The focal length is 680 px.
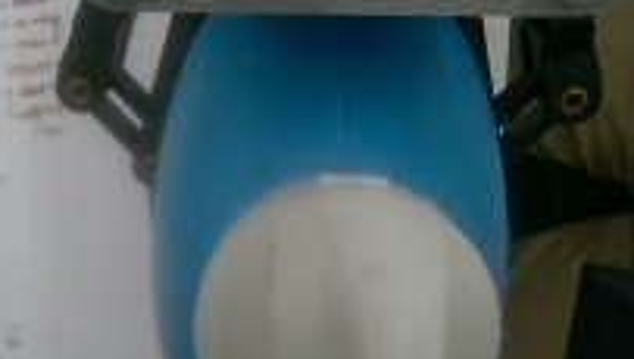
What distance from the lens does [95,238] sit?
34.5cm

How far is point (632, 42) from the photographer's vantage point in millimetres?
475

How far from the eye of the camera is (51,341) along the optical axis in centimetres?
34.7

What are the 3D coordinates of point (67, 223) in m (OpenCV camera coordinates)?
(-0.132, 0.023, 0.343)

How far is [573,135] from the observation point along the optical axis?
514 millimetres

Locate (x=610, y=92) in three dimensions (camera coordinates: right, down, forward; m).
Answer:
(0.187, -0.055, 0.487)

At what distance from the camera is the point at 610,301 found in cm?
9.1

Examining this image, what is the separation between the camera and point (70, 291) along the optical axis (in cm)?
34.6

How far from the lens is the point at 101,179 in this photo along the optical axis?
0.344 metres

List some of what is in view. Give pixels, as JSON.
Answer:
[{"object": "white cap", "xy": [348, 338]}]

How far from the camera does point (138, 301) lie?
1.151ft
